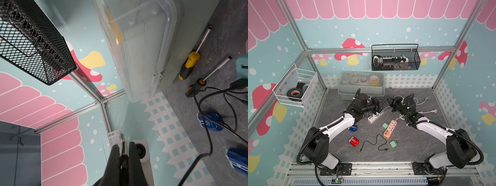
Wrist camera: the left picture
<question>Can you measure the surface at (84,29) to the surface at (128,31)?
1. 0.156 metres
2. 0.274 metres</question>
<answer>2</answer>
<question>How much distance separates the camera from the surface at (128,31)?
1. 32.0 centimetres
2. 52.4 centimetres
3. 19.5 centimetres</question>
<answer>3</answer>
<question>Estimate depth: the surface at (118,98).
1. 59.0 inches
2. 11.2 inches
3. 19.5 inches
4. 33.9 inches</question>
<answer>4</answer>
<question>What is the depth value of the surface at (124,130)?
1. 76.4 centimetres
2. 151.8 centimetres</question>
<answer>1</answer>
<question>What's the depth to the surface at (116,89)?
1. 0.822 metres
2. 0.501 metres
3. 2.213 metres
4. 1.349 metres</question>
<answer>1</answer>
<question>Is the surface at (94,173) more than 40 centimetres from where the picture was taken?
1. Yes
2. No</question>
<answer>1</answer>
